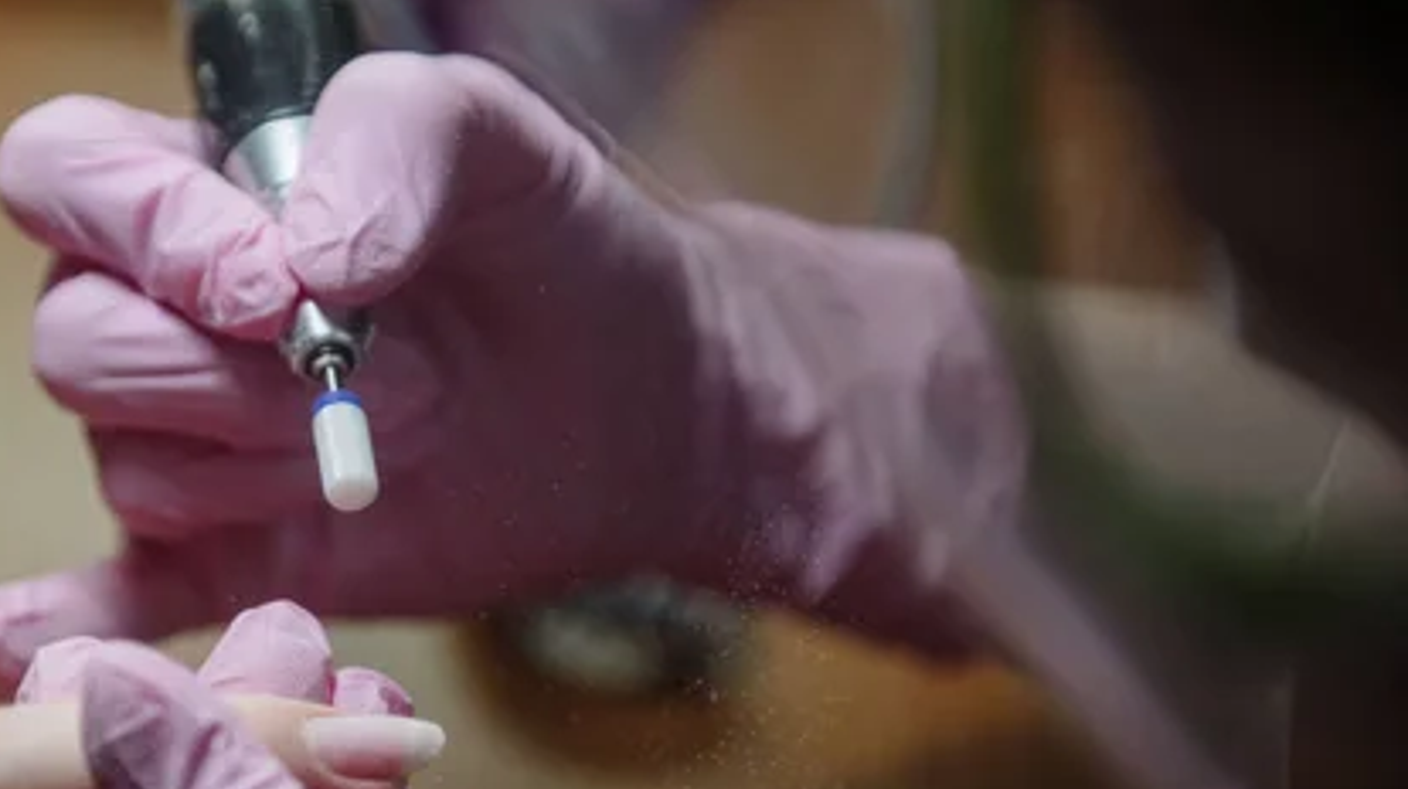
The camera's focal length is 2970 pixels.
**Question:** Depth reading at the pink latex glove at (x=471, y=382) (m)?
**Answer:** ~0.417 metres.

